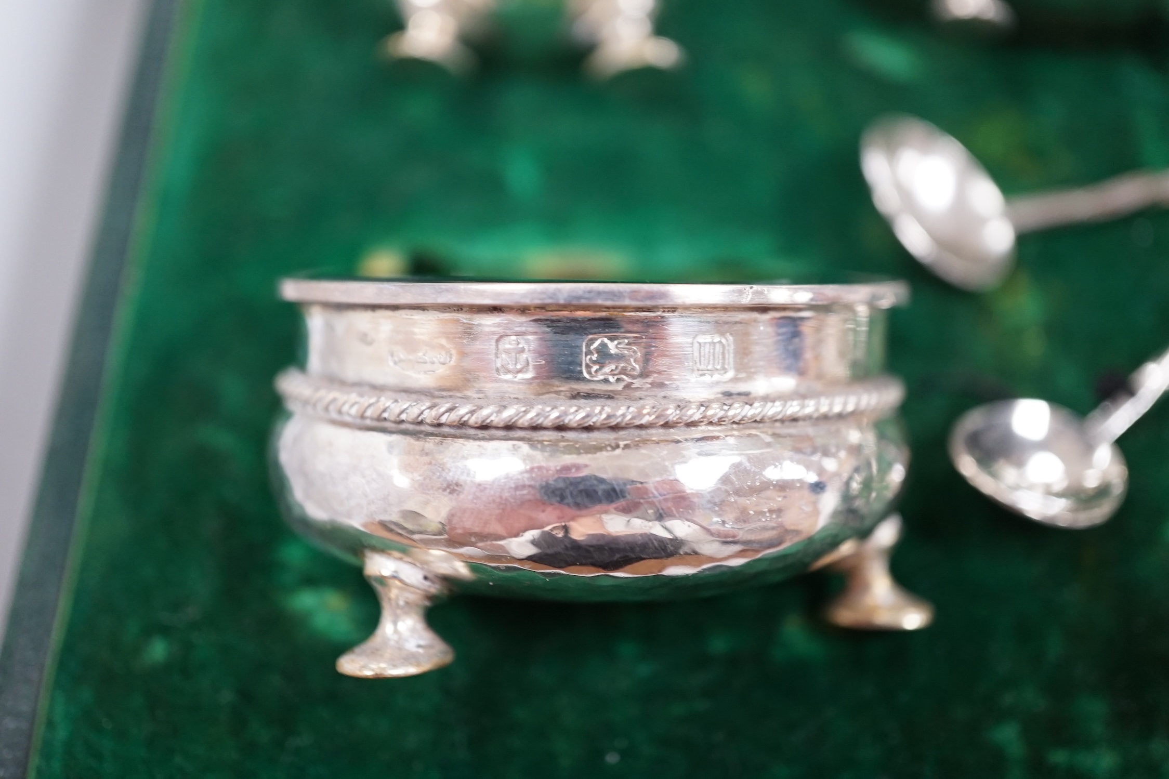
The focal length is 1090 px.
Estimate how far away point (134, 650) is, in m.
0.12
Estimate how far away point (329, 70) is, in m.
0.14
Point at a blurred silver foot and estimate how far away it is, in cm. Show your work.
Pixel: (397, 624)
Edges: (393, 676), (405, 560)
Size in pixels = sqrt((405 - 393)**2 + (676 - 560)**2) = 117 px
True size ~ 1.1 cm
Distance = focal length * true size / size in pixels = 1090 * 1.1 / 117 = 10.2 cm
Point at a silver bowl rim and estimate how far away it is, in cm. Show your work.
Pixel: (579, 292)
Edges: (279, 292), (906, 296)
Size in pixels = sqrt((906 - 279)**2 + (296 - 292)**2) = 627 px
True size ~ 5.3 cm
Distance = focal length * true size / size in pixels = 1090 * 5.3 / 627 = 9.2 cm
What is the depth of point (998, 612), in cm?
12.5
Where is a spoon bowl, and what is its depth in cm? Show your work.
Pixel: (1040, 463)
Edges: (954, 427), (1122, 498)
Size in pixels = sqrt((1122 - 954)**2 + (498 - 427)**2) = 182 px
True size ~ 2.1 cm
Distance = focal length * true size / size in pixels = 1090 * 2.1 / 182 = 12.6 cm
